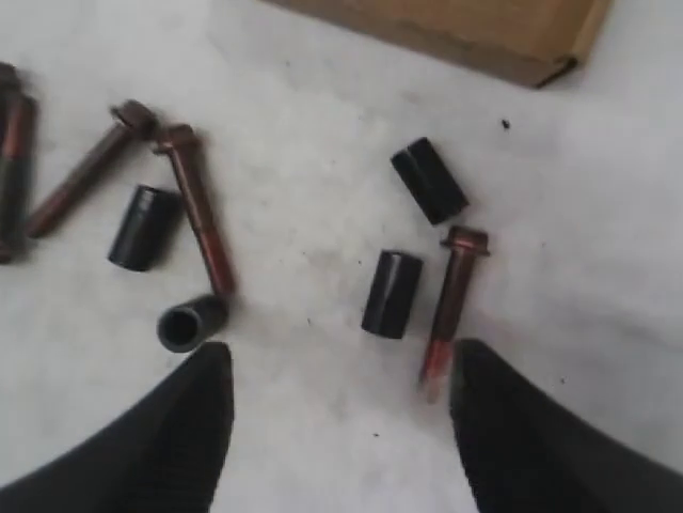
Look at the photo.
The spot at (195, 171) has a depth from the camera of 225 millimeters.
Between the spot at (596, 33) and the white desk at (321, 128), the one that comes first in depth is the spot at (596, 33).
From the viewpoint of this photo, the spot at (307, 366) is 227 millimeters away.
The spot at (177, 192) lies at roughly 230 millimeters from the camera.
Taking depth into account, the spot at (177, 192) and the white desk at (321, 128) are 69 millimeters apart.
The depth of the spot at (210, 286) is 229 millimeters.
